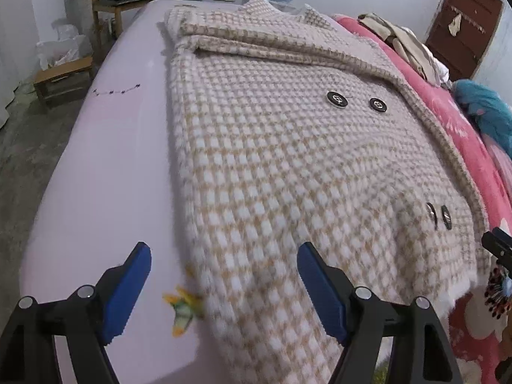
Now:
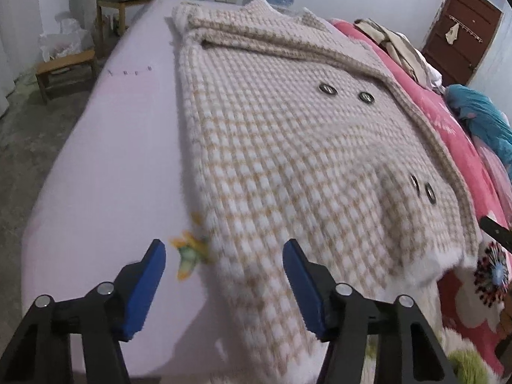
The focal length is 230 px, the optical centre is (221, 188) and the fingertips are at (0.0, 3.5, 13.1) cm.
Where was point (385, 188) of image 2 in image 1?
[401, 221]
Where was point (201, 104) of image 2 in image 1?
[193, 130]
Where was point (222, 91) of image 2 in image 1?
[217, 110]
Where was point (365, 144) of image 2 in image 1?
[380, 166]
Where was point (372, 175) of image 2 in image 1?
[388, 208]
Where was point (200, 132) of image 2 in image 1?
[192, 167]
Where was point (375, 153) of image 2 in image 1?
[391, 179]
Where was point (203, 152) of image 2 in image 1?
[195, 194]
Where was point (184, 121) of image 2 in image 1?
[174, 152]
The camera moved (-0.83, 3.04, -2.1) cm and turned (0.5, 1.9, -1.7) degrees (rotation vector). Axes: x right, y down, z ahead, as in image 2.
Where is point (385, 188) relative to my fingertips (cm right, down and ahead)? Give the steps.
Match in image 1: (401, 221)
Lens distortion: too large to triangulate
Depth ≈ 16.5 cm
Right of the camera ≈ 14.6 cm
Down from the camera ≈ -0.1 cm
Offset = (right, down, depth) - fingertips = (14.6, -0.1, 16.5) - (0.0, 3.5, 13.1) = (14.6, -3.6, 3.4) cm
Between the fingers? no
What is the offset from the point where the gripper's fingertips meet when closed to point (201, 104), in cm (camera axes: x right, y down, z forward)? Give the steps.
Match in image 1: (193, 130)
Lens distortion: too large to triangulate
Depth ≈ 19.6 cm
Right of the camera ≈ -1.7 cm
Down from the camera ≈ -7.6 cm
Offset = (right, down, depth) - fingertips = (-1.7, -7.6, 19.6) - (0.0, 3.5, 13.1) = (-1.7, -11.1, 6.5) cm
Between the fingers? no
